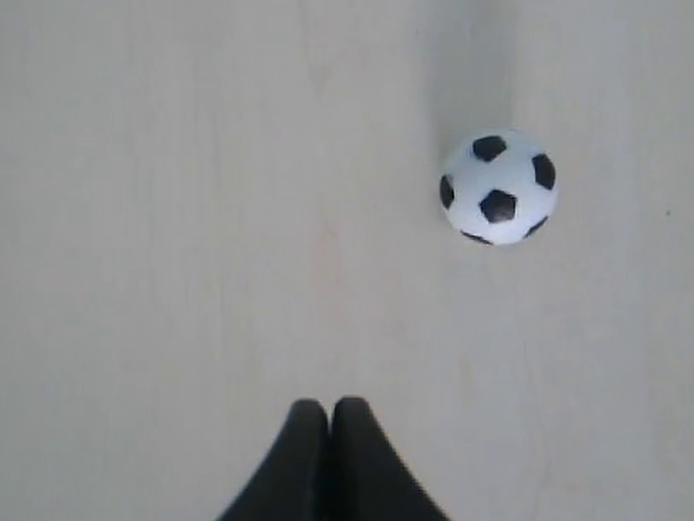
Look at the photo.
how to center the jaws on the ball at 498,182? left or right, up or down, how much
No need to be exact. Right by 5 centimeters; up by 2 centimeters
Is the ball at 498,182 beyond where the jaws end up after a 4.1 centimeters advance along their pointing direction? Yes
